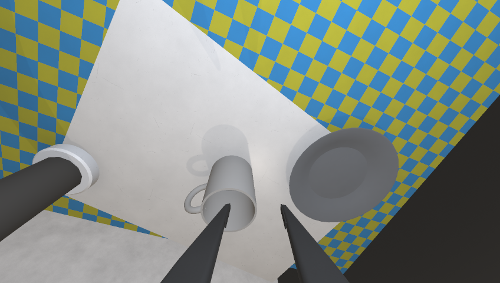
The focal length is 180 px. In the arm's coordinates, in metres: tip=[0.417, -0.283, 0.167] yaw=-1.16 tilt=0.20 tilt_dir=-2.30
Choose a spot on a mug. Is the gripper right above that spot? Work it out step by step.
Mug: at (224, 179)
Where the gripper would land: (247, 137)
Gap right in the image ≈ -0.037 m
Gap up in the image ≈ -0.035 m
Image right, in the arm's axes = (cos(yaw), sin(yaw)) = (cos(-1.16), sin(-1.16)) = (0.399, -0.917)
Image up, in the arm's axes = (-sin(yaw), cos(yaw)) = (0.917, 0.399)
Move = gap right × image right + gap up × image up = -0.037 × (0.399, -0.917) + (-0.035) × (0.917, 0.399) = (-0.047, 0.020) m
New position = tip + move = (0.417, -0.283) + (-0.047, 0.020) = (0.370, -0.263) m
Length of the move = √((-0.047)² + 0.020²) = 0.051 m
Lined up (within 0.02 m)? 0.051 ≥ 0.02, so no
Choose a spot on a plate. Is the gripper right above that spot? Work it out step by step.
Plate: at (344, 174)
Where the gripper would land: (247, 137)
Gap right in the image ≈ 0.187 m
Gap up in the image ≈ -0.082 m
Image right, in the arm's axes = (cos(yaw), sin(yaw)) = (cos(-1.16), sin(-1.16)) = (0.399, -0.917)
Image up, in the arm's axes = (-sin(yaw), cos(yaw)) = (0.917, 0.399)
Move = gap right × image right + gap up × image up = 0.187 × (0.399, -0.917) + (-0.082) × (0.917, 0.399) = (-0.001, -0.204) m
New position = tip + move = (0.417, -0.283) + (-0.001, -0.204) = (0.416, -0.487) m
Length of the move = √((-0.001)² + (-0.204)²) = 0.204 m
Lined up (within 0.02 m)? 0.204 ≥ 0.02, so no
